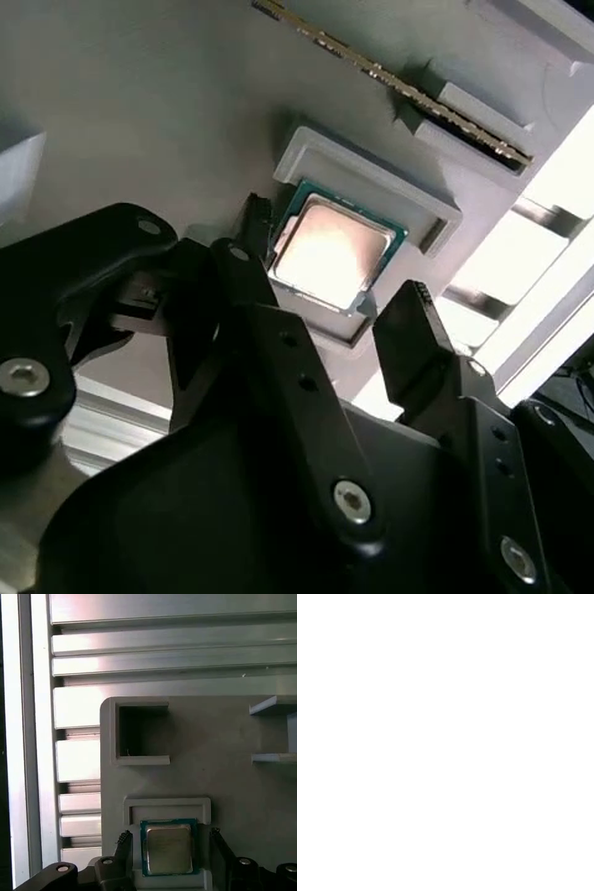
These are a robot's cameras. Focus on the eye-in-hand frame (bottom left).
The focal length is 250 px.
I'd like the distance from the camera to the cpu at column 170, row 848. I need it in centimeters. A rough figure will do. Approximately 16 cm.
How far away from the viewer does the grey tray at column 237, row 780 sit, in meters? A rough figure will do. Approximately 0.17 m.
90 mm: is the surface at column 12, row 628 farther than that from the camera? Yes.
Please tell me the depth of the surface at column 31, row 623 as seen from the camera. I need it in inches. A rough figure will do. Approximately 8 in.
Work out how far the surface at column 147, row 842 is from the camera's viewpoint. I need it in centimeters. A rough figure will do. Approximately 16 cm.
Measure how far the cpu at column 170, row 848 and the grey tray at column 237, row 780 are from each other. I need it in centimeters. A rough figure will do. Approximately 7 cm.
